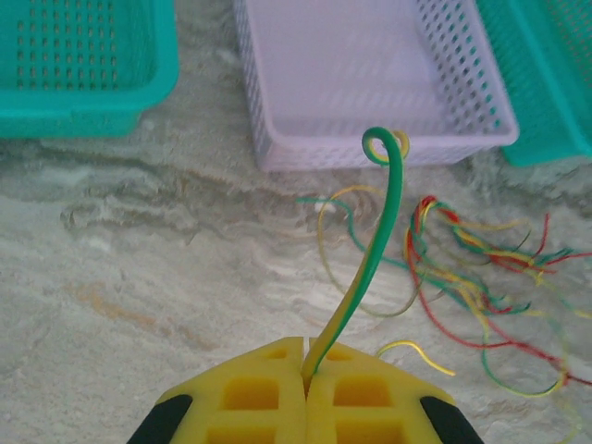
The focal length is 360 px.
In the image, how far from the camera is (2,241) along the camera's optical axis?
0.884 feet

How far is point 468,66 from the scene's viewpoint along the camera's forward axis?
39.3 cm

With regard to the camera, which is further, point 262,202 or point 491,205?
point 491,205

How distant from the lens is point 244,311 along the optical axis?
12.15 inches

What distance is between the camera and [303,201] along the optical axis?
354mm

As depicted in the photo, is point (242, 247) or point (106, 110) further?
point (242, 247)

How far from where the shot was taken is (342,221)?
36.0cm

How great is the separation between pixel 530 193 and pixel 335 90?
0.910ft

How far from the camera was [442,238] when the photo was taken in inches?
15.40

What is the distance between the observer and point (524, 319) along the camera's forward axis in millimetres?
394

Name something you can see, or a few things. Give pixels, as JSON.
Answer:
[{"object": "lilac perforated plastic basket", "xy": [305, 155]}]

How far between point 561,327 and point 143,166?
472 millimetres

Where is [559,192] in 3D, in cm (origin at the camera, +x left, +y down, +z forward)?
(-33.6, -3.9, 46.7)

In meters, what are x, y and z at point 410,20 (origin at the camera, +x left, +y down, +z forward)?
(-0.141, -0.260, 0.464)

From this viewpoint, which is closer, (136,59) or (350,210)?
(136,59)

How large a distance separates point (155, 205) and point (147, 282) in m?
0.066

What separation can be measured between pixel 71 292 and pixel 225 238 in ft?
0.407

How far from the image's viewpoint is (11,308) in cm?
26.0
